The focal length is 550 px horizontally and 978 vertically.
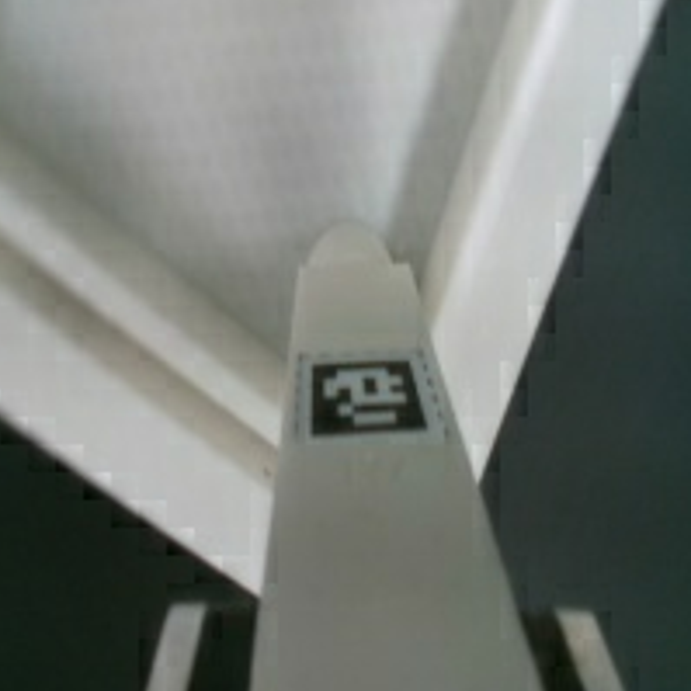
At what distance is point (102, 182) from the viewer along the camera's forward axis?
17.0cm

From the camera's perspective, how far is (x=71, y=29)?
16.2 centimetres

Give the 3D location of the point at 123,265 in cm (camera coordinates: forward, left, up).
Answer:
(16.2, 6.6, 1.3)

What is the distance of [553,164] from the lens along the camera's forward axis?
15.0cm

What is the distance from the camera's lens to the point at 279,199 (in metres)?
0.174

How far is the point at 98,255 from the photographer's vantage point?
15.7 centimetres

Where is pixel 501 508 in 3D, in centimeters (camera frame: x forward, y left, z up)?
(20.0, -5.7, -3.3)

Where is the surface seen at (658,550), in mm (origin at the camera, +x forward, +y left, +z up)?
(207, -117, -43)

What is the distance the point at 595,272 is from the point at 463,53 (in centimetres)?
6.3

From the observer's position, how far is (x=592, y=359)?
19.1 cm

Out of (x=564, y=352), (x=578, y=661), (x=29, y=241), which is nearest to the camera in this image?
(x=578, y=661)

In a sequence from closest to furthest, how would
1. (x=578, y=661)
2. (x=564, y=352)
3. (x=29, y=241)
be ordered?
(x=578, y=661), (x=29, y=241), (x=564, y=352)

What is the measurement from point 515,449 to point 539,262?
53 mm

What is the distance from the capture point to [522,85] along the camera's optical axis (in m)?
0.146

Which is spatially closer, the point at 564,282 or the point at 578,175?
the point at 578,175

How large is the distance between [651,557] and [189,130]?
0.610 feet

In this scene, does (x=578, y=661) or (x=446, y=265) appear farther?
(x=446, y=265)

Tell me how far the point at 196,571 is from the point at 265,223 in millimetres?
77

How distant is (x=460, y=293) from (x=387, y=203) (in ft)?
0.108

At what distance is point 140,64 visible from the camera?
0.540ft

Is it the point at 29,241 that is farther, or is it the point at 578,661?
the point at 29,241

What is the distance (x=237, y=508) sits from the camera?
0.160 meters
